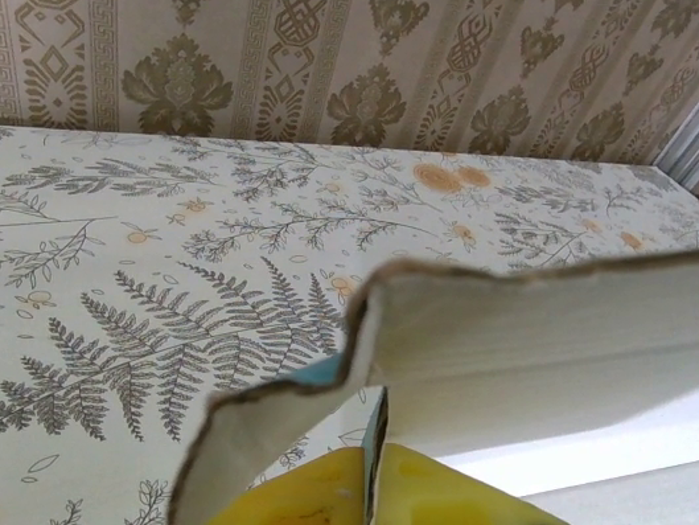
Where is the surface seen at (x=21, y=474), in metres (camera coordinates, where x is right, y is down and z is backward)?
(-0.107, 0.069, -0.166)

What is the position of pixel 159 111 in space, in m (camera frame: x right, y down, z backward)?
(-0.126, -0.100, -0.347)

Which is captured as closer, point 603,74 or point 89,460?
point 89,460

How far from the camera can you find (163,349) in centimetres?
21.8

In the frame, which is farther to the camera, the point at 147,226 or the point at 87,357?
the point at 147,226

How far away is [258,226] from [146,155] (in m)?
0.087

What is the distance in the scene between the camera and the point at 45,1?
0.285m

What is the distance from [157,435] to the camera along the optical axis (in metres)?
0.189

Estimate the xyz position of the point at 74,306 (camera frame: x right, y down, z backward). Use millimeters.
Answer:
(-118, 19, -222)

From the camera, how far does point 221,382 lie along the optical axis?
0.214m

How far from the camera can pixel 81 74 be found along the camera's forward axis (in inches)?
12.39

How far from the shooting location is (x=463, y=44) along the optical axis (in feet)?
1.321

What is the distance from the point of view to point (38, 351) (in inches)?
7.91

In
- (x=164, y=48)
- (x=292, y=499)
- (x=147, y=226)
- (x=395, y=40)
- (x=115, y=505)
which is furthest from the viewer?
(x=395, y=40)

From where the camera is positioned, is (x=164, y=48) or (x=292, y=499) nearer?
(x=292, y=499)

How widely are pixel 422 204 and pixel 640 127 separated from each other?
345 mm

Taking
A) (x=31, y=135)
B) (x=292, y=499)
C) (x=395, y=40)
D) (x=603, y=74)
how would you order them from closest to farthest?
(x=292, y=499) < (x=31, y=135) < (x=395, y=40) < (x=603, y=74)

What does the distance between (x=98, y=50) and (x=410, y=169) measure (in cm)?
22.3

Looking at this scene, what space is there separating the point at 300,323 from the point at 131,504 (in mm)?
109

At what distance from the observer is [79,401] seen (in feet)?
0.626

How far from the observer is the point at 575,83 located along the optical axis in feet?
1.563

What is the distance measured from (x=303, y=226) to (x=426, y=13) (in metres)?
0.188

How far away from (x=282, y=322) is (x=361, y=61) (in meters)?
0.222
